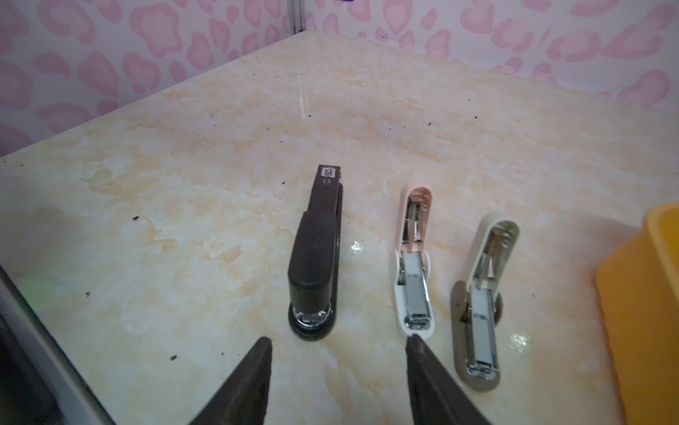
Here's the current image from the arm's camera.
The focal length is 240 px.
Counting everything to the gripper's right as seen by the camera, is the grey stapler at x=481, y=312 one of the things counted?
yes

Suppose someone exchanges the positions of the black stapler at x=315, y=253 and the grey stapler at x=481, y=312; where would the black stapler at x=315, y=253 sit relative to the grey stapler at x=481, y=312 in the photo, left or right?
right

